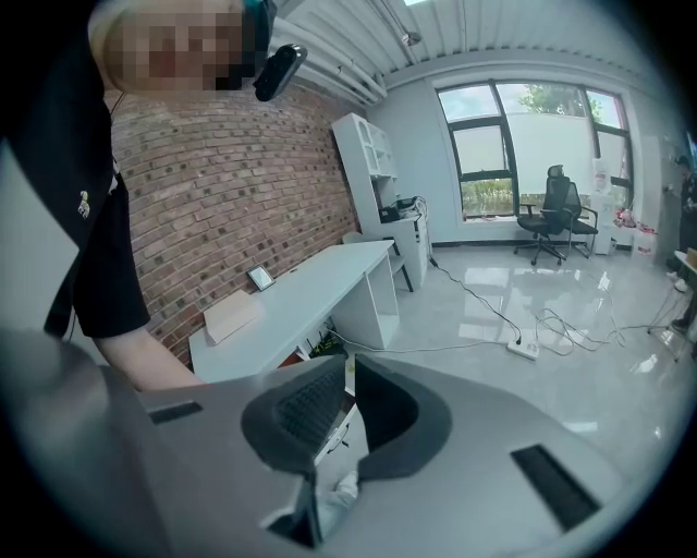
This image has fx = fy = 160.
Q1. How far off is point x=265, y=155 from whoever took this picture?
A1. 0.9 m

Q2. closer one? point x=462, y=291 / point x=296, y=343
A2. Point x=296, y=343

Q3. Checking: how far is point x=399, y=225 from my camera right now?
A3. 1.5 m

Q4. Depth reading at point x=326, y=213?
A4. 1.4 m

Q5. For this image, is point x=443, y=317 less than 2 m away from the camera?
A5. Yes

